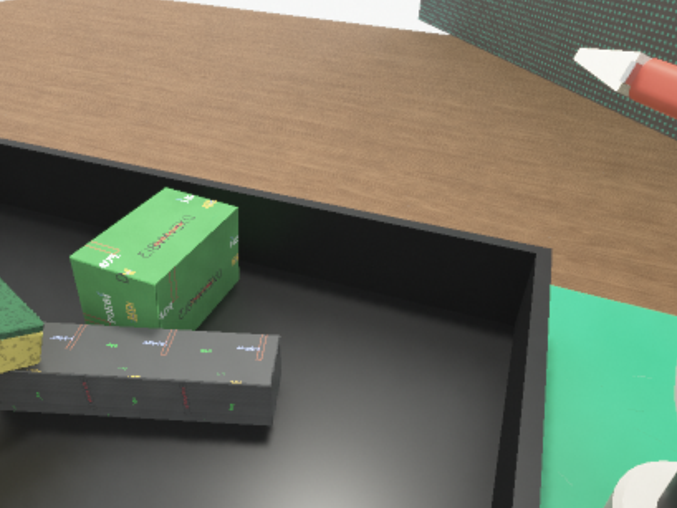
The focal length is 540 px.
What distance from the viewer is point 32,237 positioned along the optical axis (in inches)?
20.97

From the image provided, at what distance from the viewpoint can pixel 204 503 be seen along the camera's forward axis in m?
0.305

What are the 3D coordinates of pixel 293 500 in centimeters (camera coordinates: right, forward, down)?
(-2.6, 30.9, 14.3)

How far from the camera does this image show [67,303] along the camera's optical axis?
0.450 m

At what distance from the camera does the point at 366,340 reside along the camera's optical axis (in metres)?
0.427

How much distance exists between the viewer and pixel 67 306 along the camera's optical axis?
44.7 cm

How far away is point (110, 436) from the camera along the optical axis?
34.2 centimetres

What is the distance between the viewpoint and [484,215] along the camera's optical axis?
1880mm

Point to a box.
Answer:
(159, 263)

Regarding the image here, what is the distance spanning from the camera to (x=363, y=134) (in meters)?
2.470
